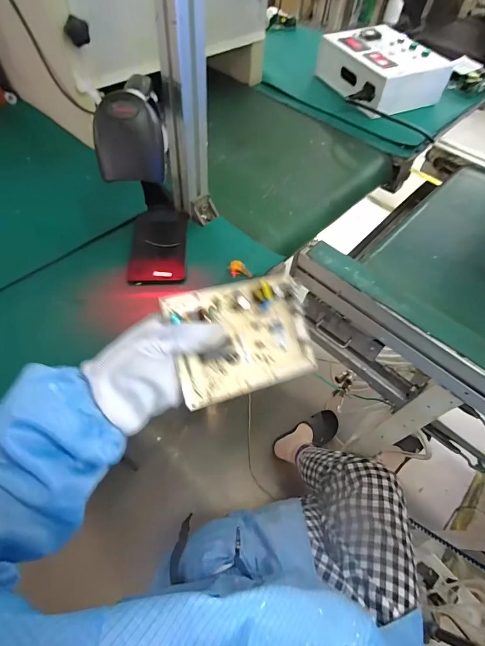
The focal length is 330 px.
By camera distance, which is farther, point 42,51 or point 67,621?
point 42,51

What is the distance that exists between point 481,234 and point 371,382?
296 mm

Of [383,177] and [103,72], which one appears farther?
[383,177]

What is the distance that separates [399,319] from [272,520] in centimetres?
36.4

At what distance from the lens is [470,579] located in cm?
90.4

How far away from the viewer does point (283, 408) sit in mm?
1300

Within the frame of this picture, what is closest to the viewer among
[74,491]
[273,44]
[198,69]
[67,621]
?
[67,621]

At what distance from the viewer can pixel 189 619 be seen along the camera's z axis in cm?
22.1

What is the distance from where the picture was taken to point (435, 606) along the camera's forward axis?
0.798 m

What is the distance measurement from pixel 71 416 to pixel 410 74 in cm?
87.2

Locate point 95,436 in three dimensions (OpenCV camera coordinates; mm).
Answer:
(-113, 88, 257)

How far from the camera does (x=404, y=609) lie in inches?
17.81

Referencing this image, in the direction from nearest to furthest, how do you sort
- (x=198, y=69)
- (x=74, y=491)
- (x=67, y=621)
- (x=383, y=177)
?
(x=67, y=621) → (x=74, y=491) → (x=198, y=69) → (x=383, y=177)

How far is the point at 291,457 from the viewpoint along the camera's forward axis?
3.027 ft

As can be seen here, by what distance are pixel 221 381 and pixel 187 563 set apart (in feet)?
0.955

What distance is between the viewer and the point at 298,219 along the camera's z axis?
562mm

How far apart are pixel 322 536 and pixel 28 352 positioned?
53.0cm

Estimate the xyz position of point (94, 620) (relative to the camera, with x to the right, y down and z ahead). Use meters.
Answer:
(-0.084, 0.169, 0.189)

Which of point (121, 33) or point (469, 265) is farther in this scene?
point (121, 33)

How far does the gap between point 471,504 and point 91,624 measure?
117.8cm

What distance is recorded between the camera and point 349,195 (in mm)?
607

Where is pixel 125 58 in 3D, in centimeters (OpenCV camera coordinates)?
(-20.3, -46.0, 57.9)

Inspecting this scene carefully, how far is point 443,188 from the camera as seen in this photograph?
601mm
